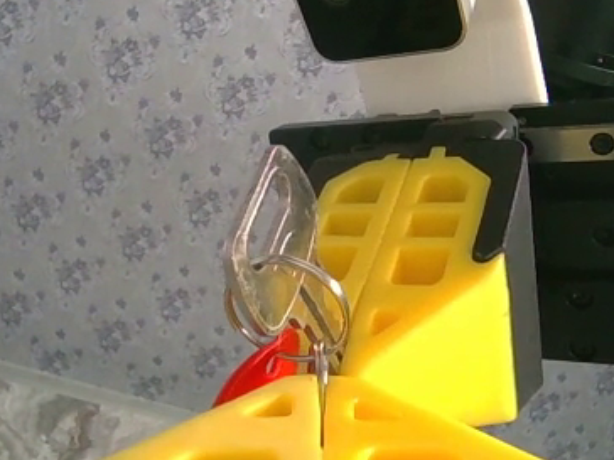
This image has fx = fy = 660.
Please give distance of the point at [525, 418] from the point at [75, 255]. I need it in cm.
57.2

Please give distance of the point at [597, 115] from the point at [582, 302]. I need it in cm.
4.9

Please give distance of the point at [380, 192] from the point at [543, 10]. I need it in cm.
11.3

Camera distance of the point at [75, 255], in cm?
73.5

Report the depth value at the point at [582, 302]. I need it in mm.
175

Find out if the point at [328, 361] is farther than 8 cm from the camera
yes

